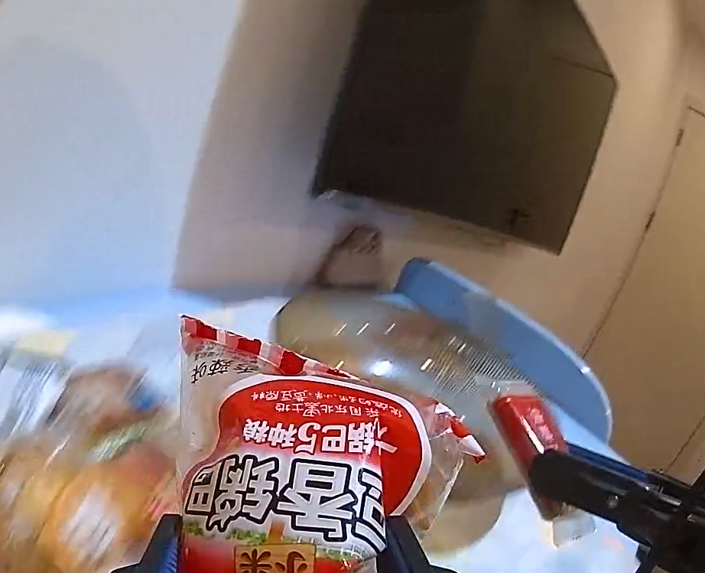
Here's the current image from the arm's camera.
What's the distance from my viewpoint to the point at column 339, row 418 in inches? Answer in JSON.
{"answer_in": 4.4}
The point at column 405, row 457 from the point at column 339, row 418, distance in inches? Answer in JSON.
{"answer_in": 0.8}
I want to know how far the point at column 504, row 225 is from the camera. Use inches. Answer in JSON.
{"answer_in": 34.3}
Pick the nearer of the point at column 405, row 457 and the point at column 214, row 569. Answer in JSON.
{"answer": "point at column 214, row 569"}
how far away is the point at column 262, row 460 from the camera in this shot
Use inches. Answer in JSON.
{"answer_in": 3.9}
What depth does the camera see the point at column 467, row 303 at in inches? Answer in JSON.
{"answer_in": 28.9}
Is the gap between the camera and the point at column 670, row 428 smaller than 60 inches? Answer in JSON.
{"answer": false}
